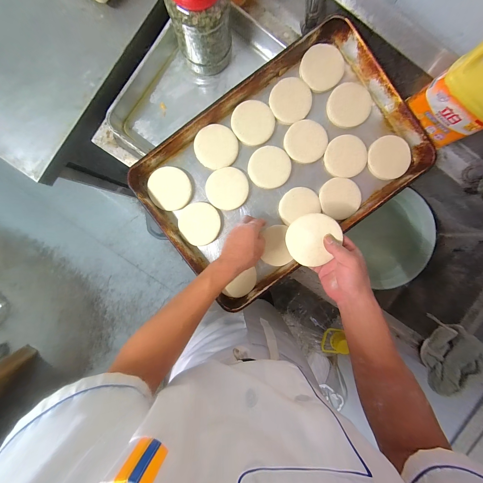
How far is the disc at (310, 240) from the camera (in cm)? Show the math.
Opposite edges: (285, 240), (342, 240)
True span ≈ 11.2 cm
Apparent span = 342 − 285 = 57 px
Focal length ≈ 210 px
Depth = focal length × true span ÷ apparent span = 210 × 11.2 ÷ 57 = 41.3 cm
